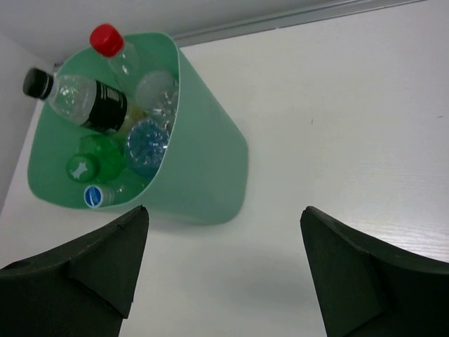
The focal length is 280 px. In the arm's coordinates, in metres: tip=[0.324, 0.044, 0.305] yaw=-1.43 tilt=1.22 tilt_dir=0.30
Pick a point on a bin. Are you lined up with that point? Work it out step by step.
Bin: at (198, 185)
Where the gripper would land if lowered vertically: (308, 247)
Gap right in the picture ≈ -0.095 m
Gap up in the picture ≈ 0.064 m
Picture right, in the arm's axes = (cos(yaw), sin(yaw)) = (cos(-1.43), sin(-1.43)) = (0.140, -0.990)
Picture up, in the arm's axes = (-sin(yaw), cos(yaw)) = (0.990, 0.140)
Move = gap right * picture right + gap up * picture up = -0.095 * (0.140, -0.990) + 0.064 * (0.990, 0.140) = (0.050, 0.103) m
Target = tip + move = (0.324, 0.044) + (0.050, 0.103) = (0.374, 0.147) m
Distance to move = sqrt(0.050^2 + 0.103^2) = 0.114 m
Lined up (within 0.02 m)? 0.114 >= 0.02, so no
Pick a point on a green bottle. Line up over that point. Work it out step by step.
Green bottle: at (99, 161)
Where the gripper would land if lowered vertically: (308, 247)
Gap right in the picture ≈ -0.179 m
Gap up in the picture ≈ 0.082 m
Picture right, in the arm's axes = (cos(yaw), sin(yaw)) = (cos(-1.43), sin(-1.43)) = (0.140, -0.990)
Picture up, in the arm's axes = (-sin(yaw), cos(yaw)) = (0.990, 0.140)
Move = gap right * picture right + gap up * picture up = -0.179 * (0.140, -0.990) + 0.082 * (0.990, 0.140) = (0.056, 0.189) m
Target = tip + move = (0.324, 0.044) + (0.056, 0.189) = (0.380, 0.233) m
Distance to move = sqrt(0.056^2 + 0.189^2) = 0.197 m
Lined up already (within 0.02 m)? 0.197 >= 0.02, so no
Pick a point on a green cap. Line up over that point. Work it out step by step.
Green cap: at (83, 165)
Where the gripper would land if lowered vertically: (308, 247)
Gap right in the picture ≈ -0.182 m
Gap up in the picture ≈ 0.072 m
Picture right, in the arm's axes = (cos(yaw), sin(yaw)) = (cos(-1.43), sin(-1.43)) = (0.140, -0.990)
Picture up, in the arm's axes = (-sin(yaw), cos(yaw)) = (0.990, 0.140)
Move = gap right * picture right + gap up * picture up = -0.182 * (0.140, -0.990) + 0.072 * (0.990, 0.140) = (0.046, 0.190) m
Target = tip + move = (0.324, 0.044) + (0.046, 0.190) = (0.370, 0.234) m
Distance to move = sqrt(0.046^2 + 0.190^2) = 0.195 m
Lined up already (within 0.02 m)? 0.195 >= 0.02, so no
